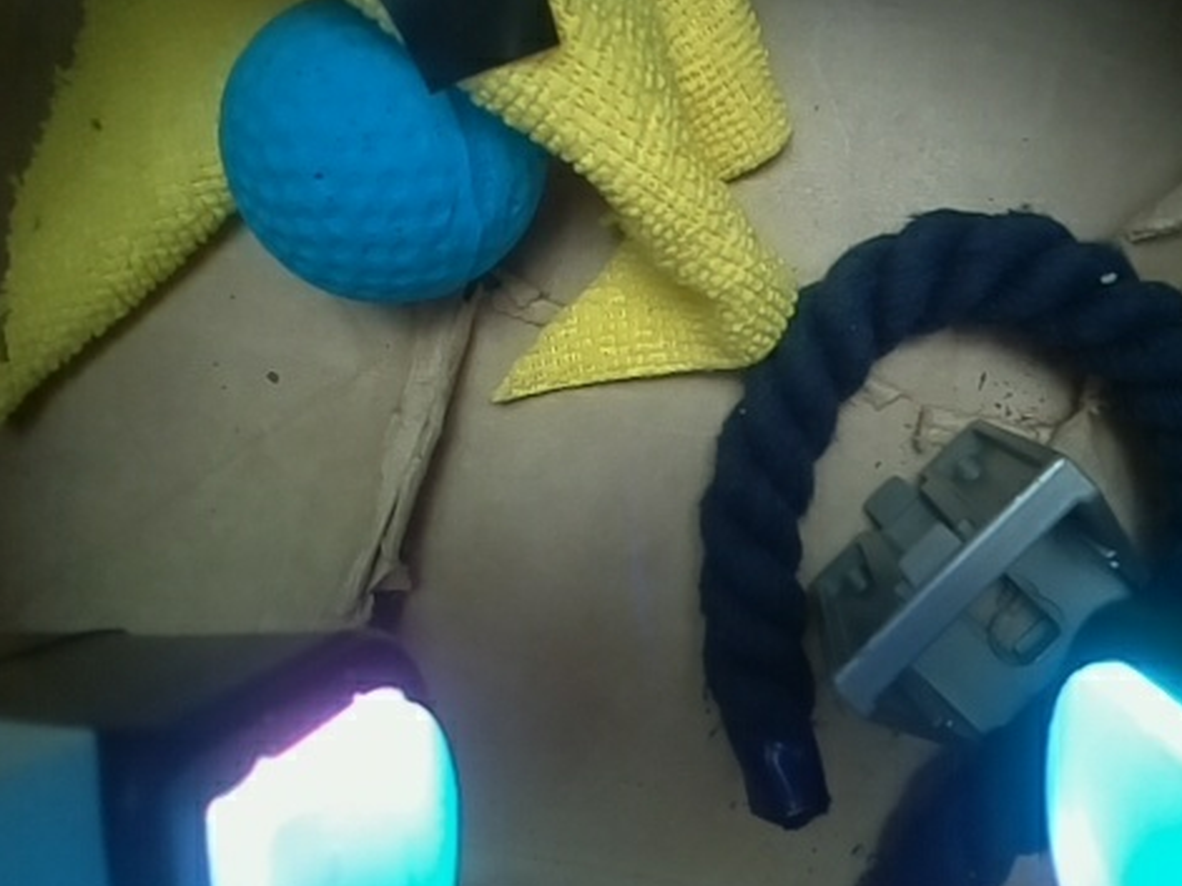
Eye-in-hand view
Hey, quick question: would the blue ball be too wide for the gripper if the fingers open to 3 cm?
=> yep
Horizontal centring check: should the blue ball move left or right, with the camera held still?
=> right
